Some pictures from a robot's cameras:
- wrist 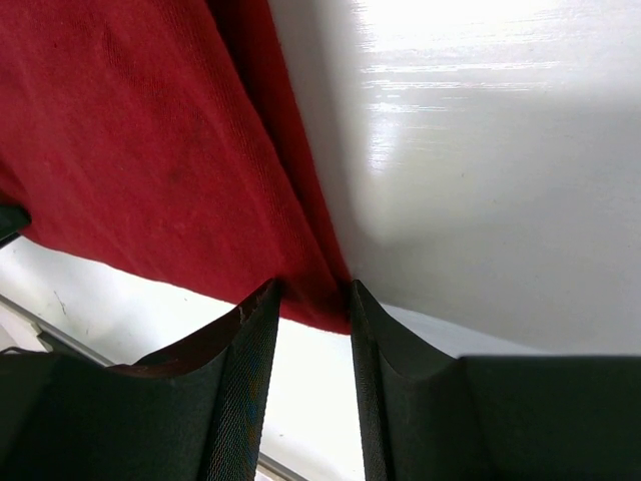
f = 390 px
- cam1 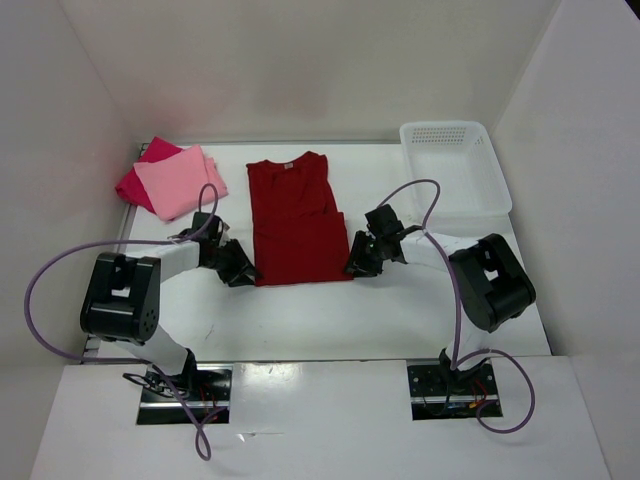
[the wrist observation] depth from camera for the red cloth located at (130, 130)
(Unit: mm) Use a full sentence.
The red cloth located at (130, 130) sits 158 millimetres from the camera.

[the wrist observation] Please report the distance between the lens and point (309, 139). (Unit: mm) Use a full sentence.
The depth at point (309, 139) is 124 millimetres.

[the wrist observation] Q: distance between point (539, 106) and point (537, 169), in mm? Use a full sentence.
The actual distance between point (539, 106) and point (537, 169) is close to 15 millimetres.

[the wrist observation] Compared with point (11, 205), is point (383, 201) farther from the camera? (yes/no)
No.

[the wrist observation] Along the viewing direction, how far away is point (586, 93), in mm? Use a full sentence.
The distance between the camera and point (586, 93) comes out to 81 millimetres.

